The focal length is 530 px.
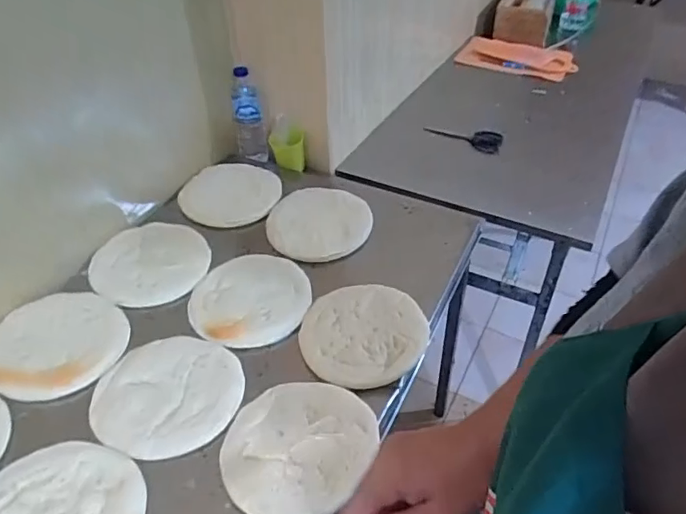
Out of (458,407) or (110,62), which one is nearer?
(110,62)

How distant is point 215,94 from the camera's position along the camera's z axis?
1229 millimetres

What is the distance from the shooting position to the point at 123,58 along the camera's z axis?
1.057 metres

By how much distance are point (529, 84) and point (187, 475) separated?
1494 millimetres

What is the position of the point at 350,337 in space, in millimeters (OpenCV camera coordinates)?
(13, 126, 824)

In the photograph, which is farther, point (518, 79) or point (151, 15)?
point (518, 79)

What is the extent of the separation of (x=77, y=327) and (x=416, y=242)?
0.596 m

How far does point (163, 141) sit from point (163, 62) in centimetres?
23.1

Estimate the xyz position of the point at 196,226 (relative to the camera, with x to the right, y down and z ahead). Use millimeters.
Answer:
(-283, -60, 1045)

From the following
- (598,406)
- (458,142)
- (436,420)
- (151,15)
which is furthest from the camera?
(436,420)

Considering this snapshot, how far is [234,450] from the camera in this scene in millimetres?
692

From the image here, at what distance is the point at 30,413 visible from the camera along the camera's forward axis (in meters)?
0.746

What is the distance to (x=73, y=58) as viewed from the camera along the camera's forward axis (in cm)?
100.9

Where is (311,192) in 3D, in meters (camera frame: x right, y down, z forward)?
(-0.064, -0.133, 1.096)

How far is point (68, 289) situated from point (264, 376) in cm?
38.8

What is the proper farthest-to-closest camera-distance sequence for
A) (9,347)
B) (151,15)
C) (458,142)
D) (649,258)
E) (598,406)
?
(458,142), (151,15), (9,347), (649,258), (598,406)

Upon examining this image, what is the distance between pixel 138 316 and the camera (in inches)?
34.85

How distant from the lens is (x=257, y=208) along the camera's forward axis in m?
1.160

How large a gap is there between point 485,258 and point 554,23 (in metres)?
1.425

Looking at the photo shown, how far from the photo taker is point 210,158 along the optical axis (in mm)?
1394

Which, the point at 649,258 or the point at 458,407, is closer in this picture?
the point at 649,258

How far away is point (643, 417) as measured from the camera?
213 millimetres

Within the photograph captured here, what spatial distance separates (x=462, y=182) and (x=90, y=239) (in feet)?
3.415
